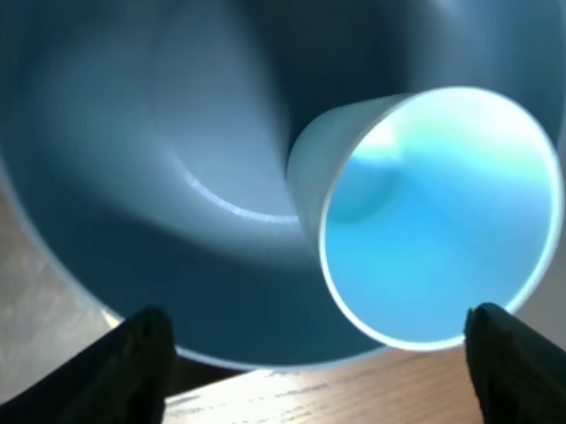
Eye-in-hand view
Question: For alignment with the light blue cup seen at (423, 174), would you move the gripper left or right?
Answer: Right

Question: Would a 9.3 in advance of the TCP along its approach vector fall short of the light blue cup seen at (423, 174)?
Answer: No

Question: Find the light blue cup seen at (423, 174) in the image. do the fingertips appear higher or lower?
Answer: Lower

